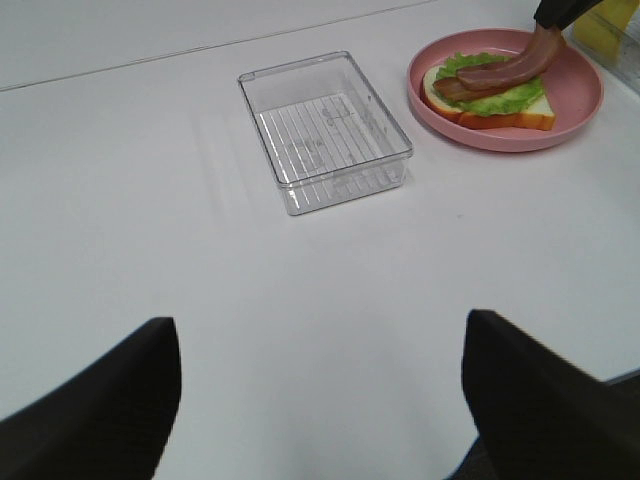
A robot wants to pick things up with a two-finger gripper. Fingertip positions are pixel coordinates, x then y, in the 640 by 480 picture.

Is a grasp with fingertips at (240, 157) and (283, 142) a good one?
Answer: Yes

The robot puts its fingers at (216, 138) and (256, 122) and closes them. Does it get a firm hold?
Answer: No

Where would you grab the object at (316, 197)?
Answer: [[355, 129], [415, 140]]

